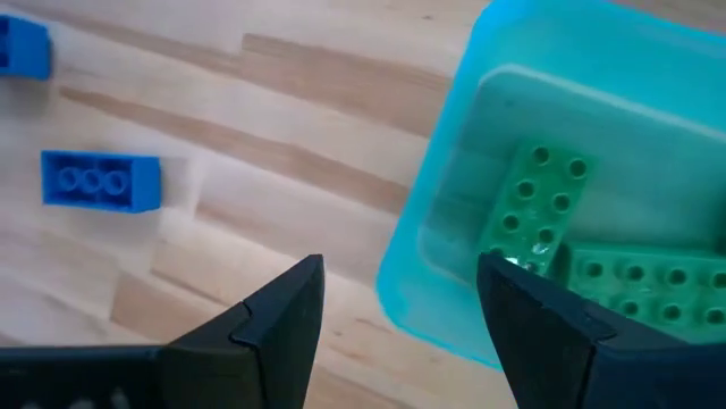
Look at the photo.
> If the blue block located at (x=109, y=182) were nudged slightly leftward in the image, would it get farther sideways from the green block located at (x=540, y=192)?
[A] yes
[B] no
[A]
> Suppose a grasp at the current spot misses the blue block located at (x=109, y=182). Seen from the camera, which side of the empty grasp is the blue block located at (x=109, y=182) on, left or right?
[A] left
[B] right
[A]
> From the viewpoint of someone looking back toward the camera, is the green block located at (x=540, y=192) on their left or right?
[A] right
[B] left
[B]
